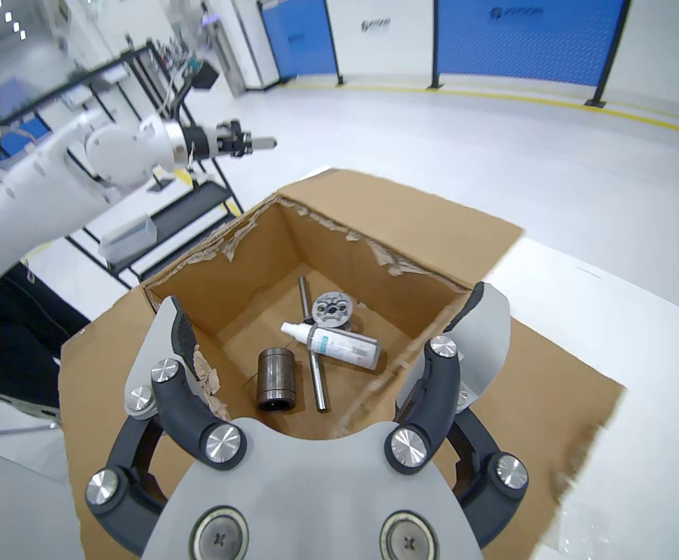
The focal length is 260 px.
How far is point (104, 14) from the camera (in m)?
2.983
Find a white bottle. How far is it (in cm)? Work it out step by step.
Location: (340, 345)
Edge pixels: (326, 356), (334, 328)
Size in pixels = √((334 − 326)² + (356 − 328)²) = 29 px
Real size ≈ 3.8 cm
Distance from the camera = focal length × real size ÷ size in pixels = 260 × 3.8 ÷ 29 = 34.1 cm
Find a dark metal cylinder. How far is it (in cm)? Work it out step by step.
Location: (275, 380)
Edge pixels: (276, 348), (276, 411)
Size in pixels = 411 − 348 = 63 px
Real size ≈ 8.3 cm
Distance from the camera = focal length × real size ÷ size in pixels = 260 × 8.3 ÷ 63 = 34.3 cm
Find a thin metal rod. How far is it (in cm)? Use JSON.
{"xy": [318, 381], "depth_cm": 33.8}
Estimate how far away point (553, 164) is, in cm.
145.9
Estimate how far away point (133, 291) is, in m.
0.310
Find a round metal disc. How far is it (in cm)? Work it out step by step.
Location: (331, 308)
Edge pixels: (312, 308), (353, 312)
Size in pixels = √((353 − 312)² + (312 − 308)²) = 41 px
Real size ≈ 6.0 cm
Distance from the camera = focal length × real size ÷ size in pixels = 260 × 6.0 ÷ 41 = 38.0 cm
